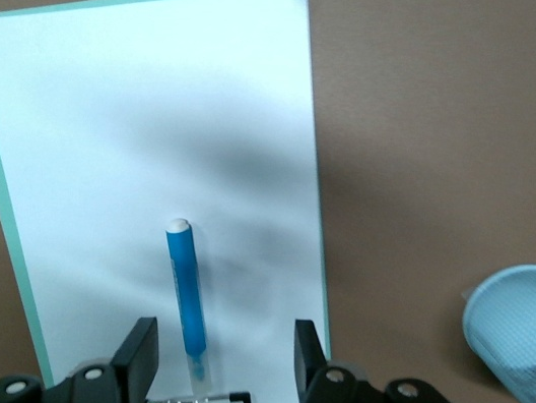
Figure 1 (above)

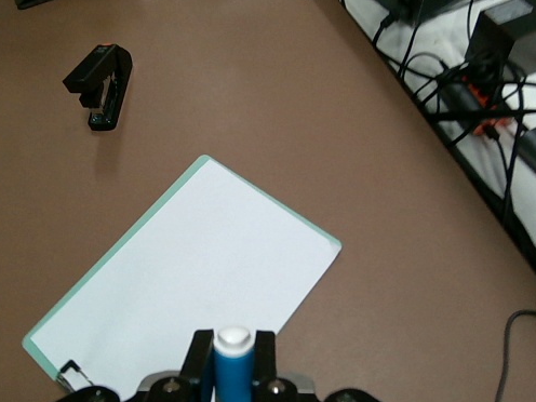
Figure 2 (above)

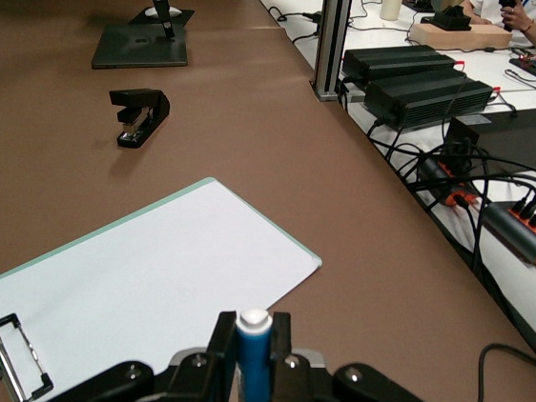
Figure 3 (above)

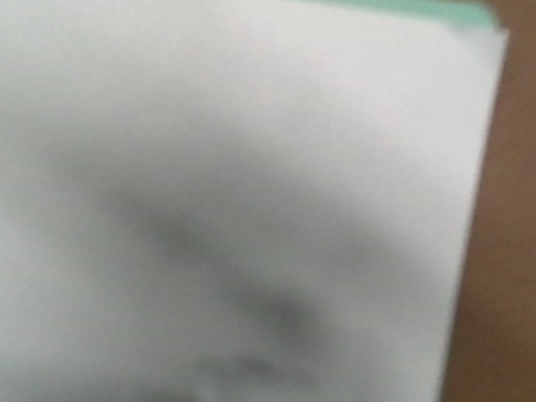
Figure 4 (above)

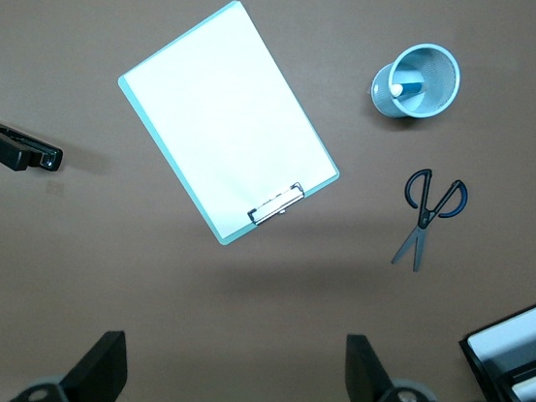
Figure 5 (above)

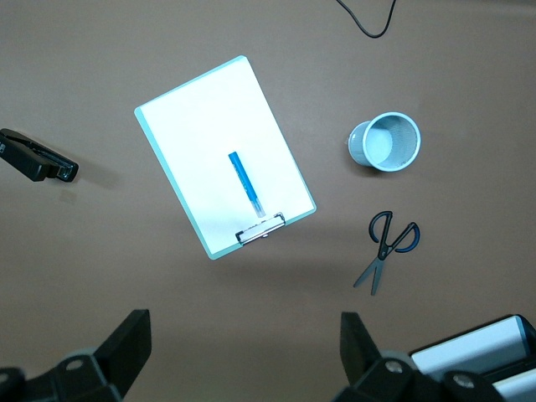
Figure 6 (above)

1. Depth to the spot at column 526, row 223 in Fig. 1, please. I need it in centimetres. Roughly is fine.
27
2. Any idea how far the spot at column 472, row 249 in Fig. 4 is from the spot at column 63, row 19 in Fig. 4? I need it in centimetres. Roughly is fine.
14
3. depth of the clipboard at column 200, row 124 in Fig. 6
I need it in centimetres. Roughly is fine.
58
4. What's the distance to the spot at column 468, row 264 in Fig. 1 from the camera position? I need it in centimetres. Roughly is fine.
28
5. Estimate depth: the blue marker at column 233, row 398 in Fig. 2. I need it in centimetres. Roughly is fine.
14
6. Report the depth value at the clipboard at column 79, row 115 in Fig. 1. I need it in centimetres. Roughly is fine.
25
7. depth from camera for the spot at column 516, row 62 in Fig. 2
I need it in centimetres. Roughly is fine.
54
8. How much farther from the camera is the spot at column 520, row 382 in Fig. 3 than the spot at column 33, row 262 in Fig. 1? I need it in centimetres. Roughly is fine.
6
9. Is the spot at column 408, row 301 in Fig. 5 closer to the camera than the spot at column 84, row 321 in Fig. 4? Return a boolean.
false
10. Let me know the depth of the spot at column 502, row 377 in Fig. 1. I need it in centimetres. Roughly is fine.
24
